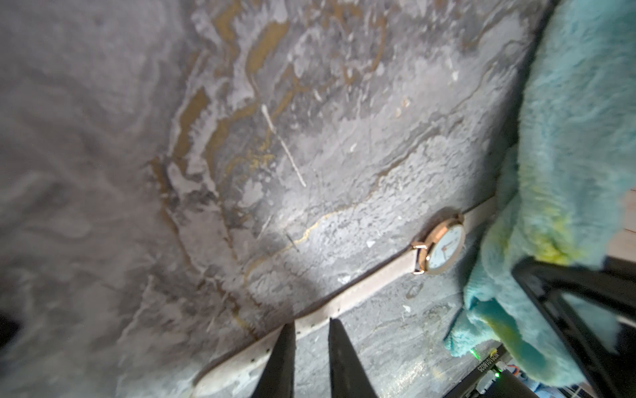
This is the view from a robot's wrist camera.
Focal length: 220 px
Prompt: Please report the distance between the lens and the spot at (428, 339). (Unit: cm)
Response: roughly 17.7 centimeters

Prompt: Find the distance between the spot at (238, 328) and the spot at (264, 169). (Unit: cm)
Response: roughly 5.6 centimeters

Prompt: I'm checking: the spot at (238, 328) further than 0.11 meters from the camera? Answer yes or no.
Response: no

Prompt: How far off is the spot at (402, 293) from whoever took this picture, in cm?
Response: roughly 12.8 centimeters

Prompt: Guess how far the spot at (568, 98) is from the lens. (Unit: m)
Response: roughly 0.087 meters

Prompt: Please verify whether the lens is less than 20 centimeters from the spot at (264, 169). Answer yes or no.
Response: yes

